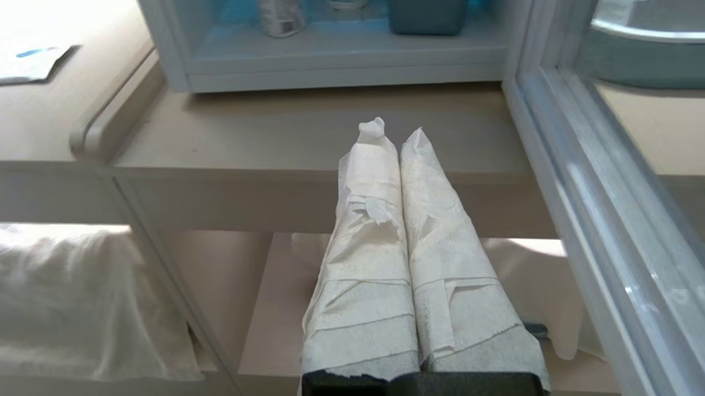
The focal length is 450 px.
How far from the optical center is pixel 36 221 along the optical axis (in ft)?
1.666

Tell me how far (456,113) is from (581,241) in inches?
8.16

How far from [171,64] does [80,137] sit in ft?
0.363

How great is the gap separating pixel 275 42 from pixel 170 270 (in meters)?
0.314

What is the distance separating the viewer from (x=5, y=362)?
0.825 metres

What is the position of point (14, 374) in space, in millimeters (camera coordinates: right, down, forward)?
(-623, 324, 837)

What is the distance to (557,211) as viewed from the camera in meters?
0.306

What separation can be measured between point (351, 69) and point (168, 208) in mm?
235

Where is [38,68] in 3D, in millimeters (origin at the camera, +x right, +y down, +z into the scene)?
(-381, -157, 541)

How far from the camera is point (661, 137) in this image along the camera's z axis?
414 millimetres

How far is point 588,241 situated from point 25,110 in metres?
0.560

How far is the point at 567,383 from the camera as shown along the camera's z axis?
0.742 metres

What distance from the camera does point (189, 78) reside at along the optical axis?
462mm

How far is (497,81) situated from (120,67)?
446mm

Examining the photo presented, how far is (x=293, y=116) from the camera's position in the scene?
0.455m

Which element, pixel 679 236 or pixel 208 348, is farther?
pixel 208 348

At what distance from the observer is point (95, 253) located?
2.432ft

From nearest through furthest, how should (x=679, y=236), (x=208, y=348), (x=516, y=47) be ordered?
(x=679, y=236), (x=516, y=47), (x=208, y=348)

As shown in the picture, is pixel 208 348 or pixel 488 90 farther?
pixel 208 348

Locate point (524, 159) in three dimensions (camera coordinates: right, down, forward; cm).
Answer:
(15.3, -3.5, 39.9)

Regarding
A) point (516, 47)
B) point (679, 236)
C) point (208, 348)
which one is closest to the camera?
point (679, 236)

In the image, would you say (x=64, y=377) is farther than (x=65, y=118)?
Yes

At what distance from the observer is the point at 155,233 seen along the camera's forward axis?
1.697 feet
